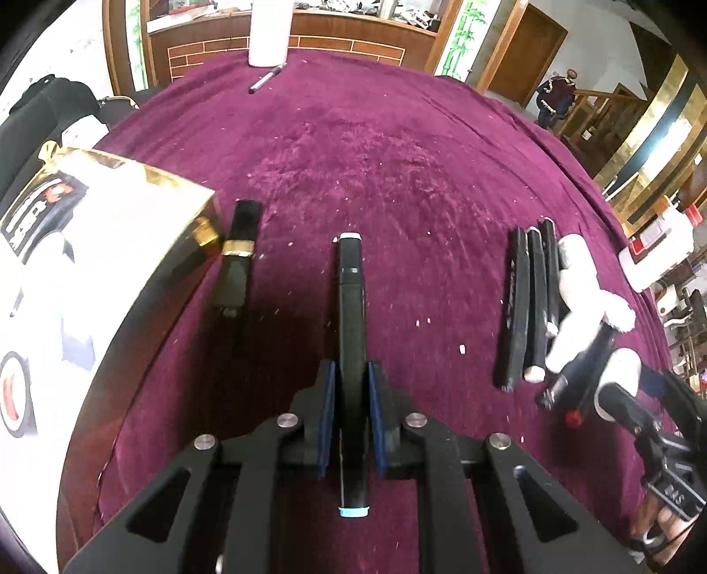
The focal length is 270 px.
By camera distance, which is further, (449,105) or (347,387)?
(449,105)

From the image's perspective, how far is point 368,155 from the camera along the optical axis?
0.732ft

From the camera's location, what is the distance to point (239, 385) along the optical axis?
0.396 feet

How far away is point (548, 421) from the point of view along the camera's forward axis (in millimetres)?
139

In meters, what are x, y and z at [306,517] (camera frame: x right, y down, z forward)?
(-0.022, 0.106, 0.097)

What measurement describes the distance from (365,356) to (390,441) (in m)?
0.051

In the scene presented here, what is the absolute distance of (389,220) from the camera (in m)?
0.188

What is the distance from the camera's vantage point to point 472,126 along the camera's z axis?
323 mm

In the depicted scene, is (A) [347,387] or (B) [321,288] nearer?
(A) [347,387]

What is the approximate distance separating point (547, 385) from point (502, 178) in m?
0.235

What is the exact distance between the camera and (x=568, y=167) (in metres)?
0.371

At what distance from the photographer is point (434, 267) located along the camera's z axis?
0.177m

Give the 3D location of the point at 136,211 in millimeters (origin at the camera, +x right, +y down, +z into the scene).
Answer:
(-109, -43, 100)

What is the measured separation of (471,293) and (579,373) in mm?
128

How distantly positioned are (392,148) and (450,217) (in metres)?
0.097

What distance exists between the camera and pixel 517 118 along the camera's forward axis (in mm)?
406

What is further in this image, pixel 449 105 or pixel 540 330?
pixel 449 105

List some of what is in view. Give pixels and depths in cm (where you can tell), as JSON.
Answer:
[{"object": "black tube", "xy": [237, 261], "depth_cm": 13.4}, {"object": "gold-edged box", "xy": [111, 212]}, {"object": "black marker", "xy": [351, 336], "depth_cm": 12.3}, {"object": "bench", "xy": [376, 155], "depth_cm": 22.6}]
